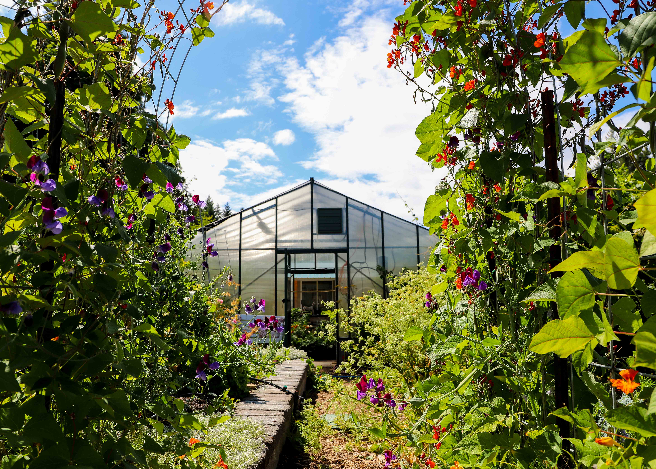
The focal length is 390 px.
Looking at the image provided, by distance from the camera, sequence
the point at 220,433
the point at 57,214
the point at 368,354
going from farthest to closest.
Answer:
the point at 368,354 → the point at 220,433 → the point at 57,214

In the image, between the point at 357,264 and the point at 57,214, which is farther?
the point at 357,264

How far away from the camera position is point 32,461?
0.64 meters

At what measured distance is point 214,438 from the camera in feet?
6.10

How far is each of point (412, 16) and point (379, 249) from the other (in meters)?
6.44

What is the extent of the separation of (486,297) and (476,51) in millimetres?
647

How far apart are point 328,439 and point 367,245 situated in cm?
476

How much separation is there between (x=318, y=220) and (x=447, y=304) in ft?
21.0

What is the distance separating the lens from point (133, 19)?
885 mm

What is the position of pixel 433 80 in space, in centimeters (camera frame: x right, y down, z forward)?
(33, -48, 122)

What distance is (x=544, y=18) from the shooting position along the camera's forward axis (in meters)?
0.85

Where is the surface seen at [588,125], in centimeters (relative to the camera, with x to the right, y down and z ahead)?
(65, -27, 98)

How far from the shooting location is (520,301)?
34.0 inches

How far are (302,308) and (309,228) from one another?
169 cm

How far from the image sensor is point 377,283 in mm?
7336

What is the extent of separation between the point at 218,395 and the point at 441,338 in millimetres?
1901

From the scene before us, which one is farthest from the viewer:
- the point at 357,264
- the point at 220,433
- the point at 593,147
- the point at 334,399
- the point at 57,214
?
the point at 357,264

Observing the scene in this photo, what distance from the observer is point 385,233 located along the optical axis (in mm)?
7504

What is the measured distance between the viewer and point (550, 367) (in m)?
0.93

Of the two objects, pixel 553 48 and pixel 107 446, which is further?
pixel 553 48

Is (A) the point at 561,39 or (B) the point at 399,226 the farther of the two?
(B) the point at 399,226

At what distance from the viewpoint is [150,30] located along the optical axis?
1.03 metres

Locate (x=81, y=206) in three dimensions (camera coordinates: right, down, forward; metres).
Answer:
(-0.51, -0.06, 0.81)
